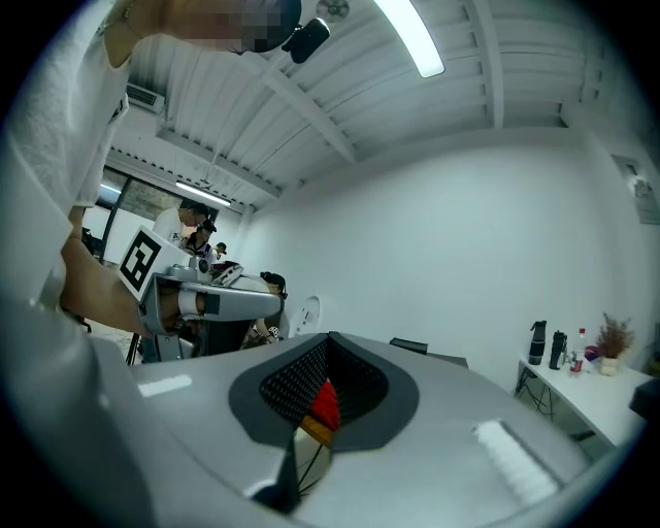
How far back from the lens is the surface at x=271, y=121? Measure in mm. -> Approximately 1516 mm.
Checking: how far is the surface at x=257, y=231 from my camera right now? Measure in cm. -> Approximately 335.2 cm.
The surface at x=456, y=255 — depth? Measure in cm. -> Approximately 92.7 cm.
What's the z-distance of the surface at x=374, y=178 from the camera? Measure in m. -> Approximately 1.570 m.
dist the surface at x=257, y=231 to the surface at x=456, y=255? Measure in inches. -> Approximately 141.6 in.
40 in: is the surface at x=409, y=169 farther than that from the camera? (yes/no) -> Yes.
